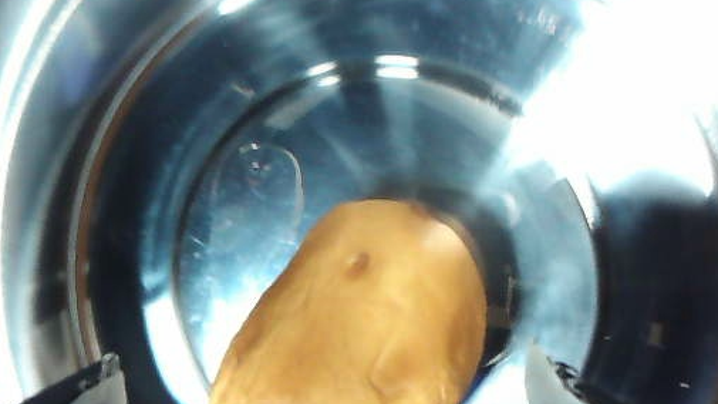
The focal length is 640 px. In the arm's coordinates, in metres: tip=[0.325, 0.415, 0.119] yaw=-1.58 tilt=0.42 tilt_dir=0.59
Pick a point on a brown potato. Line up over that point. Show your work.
Brown potato: at (346, 366)
Spot straight below the gripper: (327, 373)
Gap right in the image ≈ 0.003 m
Gap up in the image ≈ 0.001 m
Image right, in the arm's axes = (cos(yaw), sin(yaw)) = (cos(-1.58), sin(-1.58)) = (-0.009, -1.000)
Image up, in the arm's axes = (-sin(yaw), cos(yaw)) = (1.000, -0.009)
Move = gap right * image right + gap up * image up = 0.003 * (-0.009, -1.000) + 0.001 * (1.000, -0.009) = (0.001, -0.003) m
Goal = tip + move = (0.325, 0.415) + (0.001, -0.003) = (0.326, 0.412) m
Distance to move = sqrt(0.001^2 + (-0.003)^2) = 0.003 m
Lined up before moving (within 0.02 m)? 0.003 < 0.02, so yes
